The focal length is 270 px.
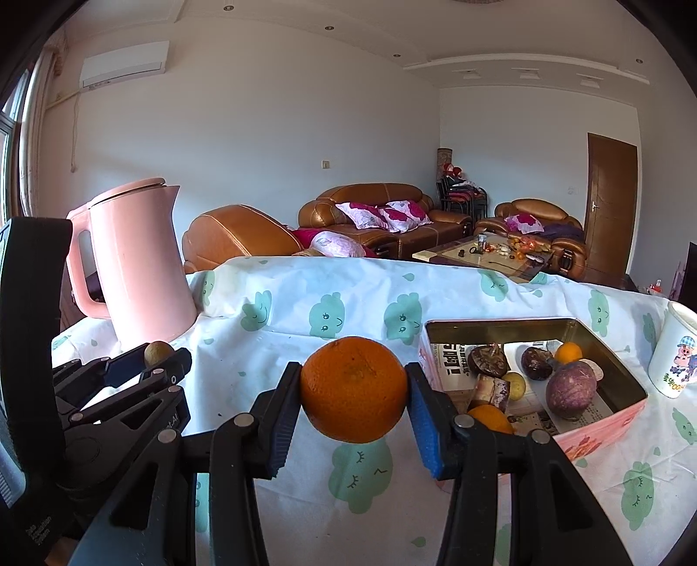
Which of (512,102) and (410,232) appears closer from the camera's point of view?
(410,232)

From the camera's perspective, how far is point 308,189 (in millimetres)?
2622

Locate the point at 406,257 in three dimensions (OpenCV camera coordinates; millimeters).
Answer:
(501, -390, 2376)

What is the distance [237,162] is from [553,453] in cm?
258.1

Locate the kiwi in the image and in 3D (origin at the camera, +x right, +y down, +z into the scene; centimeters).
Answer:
(158, 351), at (-13.4, 3.6, 14.8)

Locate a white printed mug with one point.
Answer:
(678, 353)

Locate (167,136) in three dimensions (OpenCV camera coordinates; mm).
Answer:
(-1500, -1331, 1479)

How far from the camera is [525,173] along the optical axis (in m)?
3.150

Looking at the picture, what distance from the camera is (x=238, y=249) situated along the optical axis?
1101 millimetres

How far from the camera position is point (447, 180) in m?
3.686

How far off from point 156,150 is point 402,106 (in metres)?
3.306

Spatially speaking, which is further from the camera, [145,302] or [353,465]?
[145,302]

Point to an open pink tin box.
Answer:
(619,370)

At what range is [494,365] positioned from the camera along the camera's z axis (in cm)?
21.6

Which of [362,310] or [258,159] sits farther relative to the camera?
[258,159]

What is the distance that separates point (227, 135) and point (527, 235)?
11.008 feet

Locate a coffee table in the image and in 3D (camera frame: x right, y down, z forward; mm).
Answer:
[492,257], at (967, -291, 1634)

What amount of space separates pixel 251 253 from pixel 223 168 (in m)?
1.467

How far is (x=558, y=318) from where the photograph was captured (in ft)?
0.779

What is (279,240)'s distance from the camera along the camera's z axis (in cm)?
117.4

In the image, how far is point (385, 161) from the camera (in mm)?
3239

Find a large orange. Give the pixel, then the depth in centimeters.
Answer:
(354, 389), 9.3 centimeters
